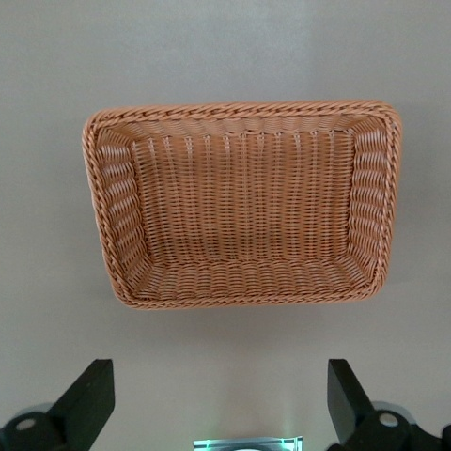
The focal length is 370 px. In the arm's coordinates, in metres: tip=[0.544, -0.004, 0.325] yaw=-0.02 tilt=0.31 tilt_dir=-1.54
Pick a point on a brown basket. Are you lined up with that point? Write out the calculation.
Brown basket: at (229, 204)
Where the gripper would land: (230, 180)
Gap right in the image ≈ -0.002 m
Gap up in the image ≈ -0.032 m
Image right, in the arm's axes = (cos(yaw), sin(yaw)) = (cos(-0.02), sin(-0.02)) = (1.000, -0.020)
Image up, in the arm's axes = (-sin(yaw), cos(yaw)) = (0.020, 1.000)
Move = gap right × image right + gap up × image up = -0.002 × (1.000, -0.020) + (-0.032) × (0.020, 1.000) = (-0.003, -0.032) m
New position = tip + move = (0.544, -0.004) + (-0.003, -0.032) = (0.541, -0.036) m
Distance to move = √((-0.003)² + (-0.032)²) = 0.032 m
Lined up (within 0.02 m)? 0.032 ≥ 0.02, so no
